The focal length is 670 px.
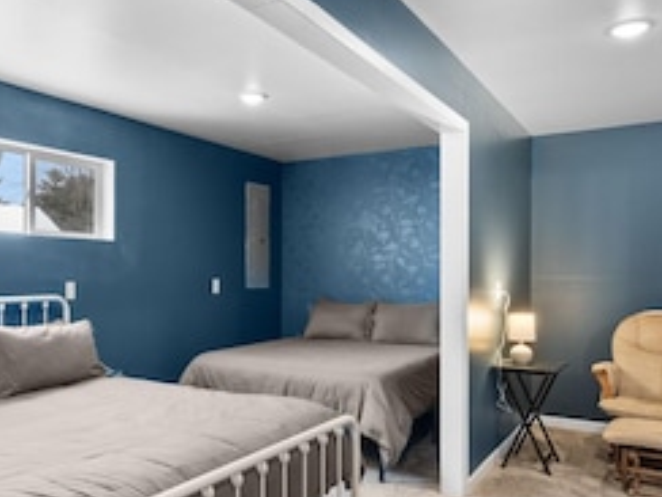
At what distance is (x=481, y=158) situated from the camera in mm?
4306

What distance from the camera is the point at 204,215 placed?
558 centimetres

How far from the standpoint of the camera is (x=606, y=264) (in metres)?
5.68

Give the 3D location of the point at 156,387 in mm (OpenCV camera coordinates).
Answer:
(-939, 729, 3383)

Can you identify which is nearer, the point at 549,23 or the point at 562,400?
the point at 549,23

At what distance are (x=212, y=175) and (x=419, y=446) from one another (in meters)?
2.74

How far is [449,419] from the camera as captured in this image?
3885 millimetres

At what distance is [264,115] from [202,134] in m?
0.81

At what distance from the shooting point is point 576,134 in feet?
19.2

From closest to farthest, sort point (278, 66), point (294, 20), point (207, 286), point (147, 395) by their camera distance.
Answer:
point (294, 20) < point (147, 395) < point (278, 66) < point (207, 286)

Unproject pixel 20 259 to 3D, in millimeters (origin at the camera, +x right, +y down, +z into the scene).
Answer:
(-1967, 70, 3957)

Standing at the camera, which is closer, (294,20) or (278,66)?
(294,20)

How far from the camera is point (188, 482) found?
206 cm

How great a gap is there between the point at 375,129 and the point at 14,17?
305 cm

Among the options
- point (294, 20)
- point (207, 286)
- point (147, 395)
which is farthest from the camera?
point (207, 286)

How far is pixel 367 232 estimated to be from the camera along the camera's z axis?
639 cm

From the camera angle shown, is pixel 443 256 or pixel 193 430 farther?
pixel 443 256

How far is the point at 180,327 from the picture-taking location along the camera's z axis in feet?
17.2

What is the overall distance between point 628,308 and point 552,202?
1010mm

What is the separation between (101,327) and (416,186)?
10.2 ft

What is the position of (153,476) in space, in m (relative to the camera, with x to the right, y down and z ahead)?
(-0.58, 0.72, 2.03)

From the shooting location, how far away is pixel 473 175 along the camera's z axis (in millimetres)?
4111

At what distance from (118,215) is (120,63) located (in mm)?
1399
